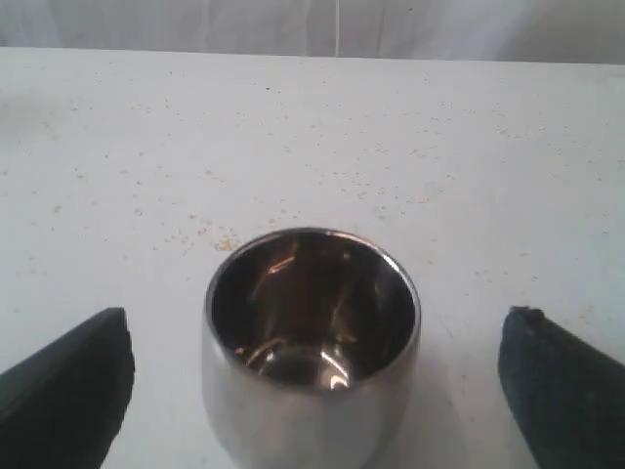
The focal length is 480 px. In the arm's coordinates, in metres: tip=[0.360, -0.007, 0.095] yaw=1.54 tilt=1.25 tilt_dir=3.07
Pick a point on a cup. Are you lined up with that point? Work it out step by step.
Cup: at (312, 343)
Where the gripper would land, going straight down: (306, 398)
Error right in the image: about 0.007 m
Error up in the image: about 0.052 m
Image right, in the arm's axes = (cos(yaw), sin(yaw)) = (cos(1.54), sin(1.54)) = (0.031, 1.000)
Image up, in the arm's axes = (-sin(yaw), cos(yaw)) = (-1.000, 0.031)
Move = error right * image right + error up * image up = 0.007 * (0.031, 1.000) + 0.052 * (-1.000, 0.031) = (-0.052, 0.009) m
Target = tip + move = (0.360, -0.007) + (-0.052, 0.009) = (0.308, 0.002) m
Distance to move = sqrt((-0.052)^2 + 0.009^2) = 0.053 m
Lined up (within 0.02 m)? 0.053 >= 0.02, so no
